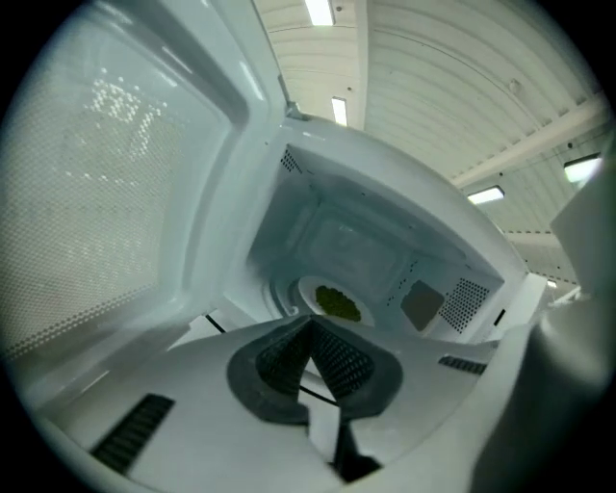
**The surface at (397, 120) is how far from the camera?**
Around 133.6 cm.

